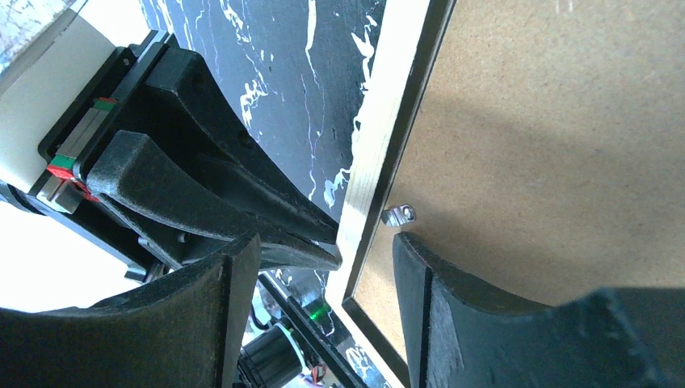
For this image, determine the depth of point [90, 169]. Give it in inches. 4.2 inches
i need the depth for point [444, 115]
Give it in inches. 4.3 inches
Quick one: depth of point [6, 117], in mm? 94 millimetres
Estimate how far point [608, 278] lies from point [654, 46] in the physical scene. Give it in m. 0.057 metres
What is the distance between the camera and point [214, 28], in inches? 9.8 inches
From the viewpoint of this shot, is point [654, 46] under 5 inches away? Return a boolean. true
